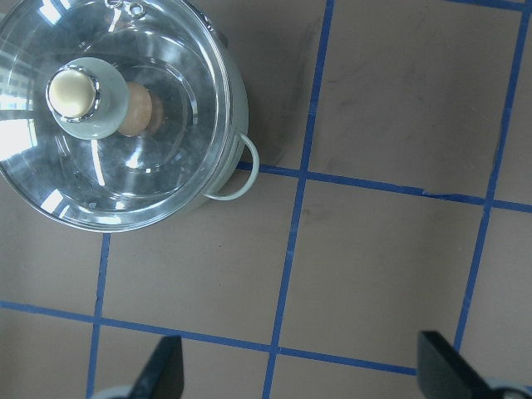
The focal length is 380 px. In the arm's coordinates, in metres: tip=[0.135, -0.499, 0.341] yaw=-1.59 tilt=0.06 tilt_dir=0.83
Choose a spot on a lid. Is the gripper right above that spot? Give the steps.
Lid: pixel (91, 66)
Where the gripper would land: (290, 230)
Gap right in the picture ≈ -0.161 m
Gap up in the picture ≈ 0.161 m
Picture right, in the arm's axes = (cos(yaw), sin(yaw)) = (cos(-1.59), sin(-1.59)) = (-0.019, -1.000)
Picture up, in the arm's axes = (-sin(yaw), cos(yaw)) = (1.000, -0.019)
Move = gap right · picture right + gap up · picture up = -0.161 · (-0.019, -1.000) + 0.161 · (1.000, -0.019) = (0.164, 0.158) m
Goal = tip + move = (0.135, -0.499) + (0.164, 0.158) = (0.299, -0.341) m
Distance to move = √(0.164² + 0.158²) = 0.228 m
Lined up (within 0.02 m)? 0.228 ≥ 0.02, so no
